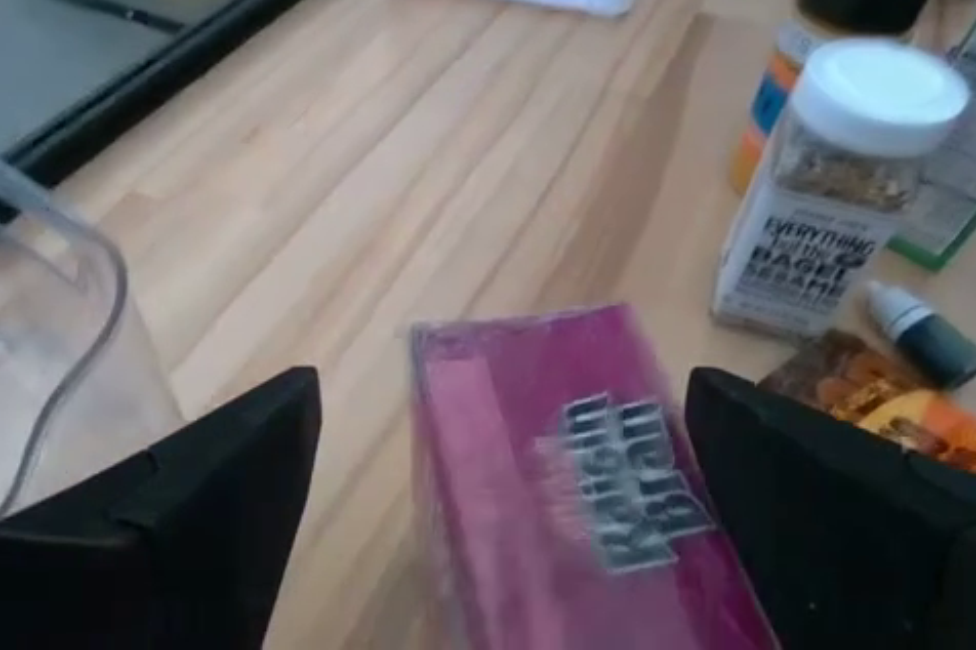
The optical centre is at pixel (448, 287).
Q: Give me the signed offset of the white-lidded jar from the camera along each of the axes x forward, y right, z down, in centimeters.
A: (20.5, 12.0, -3.3)
